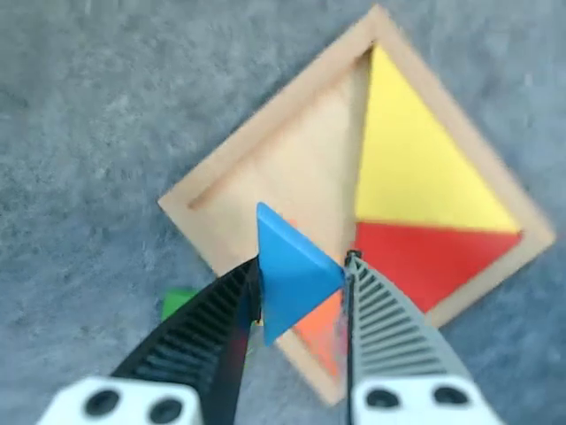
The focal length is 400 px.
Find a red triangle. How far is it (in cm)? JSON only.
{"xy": [429, 261], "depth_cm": 16.9}
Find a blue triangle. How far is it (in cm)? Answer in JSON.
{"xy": [302, 276], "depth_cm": 12.1}
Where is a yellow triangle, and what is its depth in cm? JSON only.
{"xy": [417, 179], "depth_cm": 16.5}
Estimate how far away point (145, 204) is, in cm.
18.1
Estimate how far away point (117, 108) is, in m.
0.177
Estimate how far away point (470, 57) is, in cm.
16.7
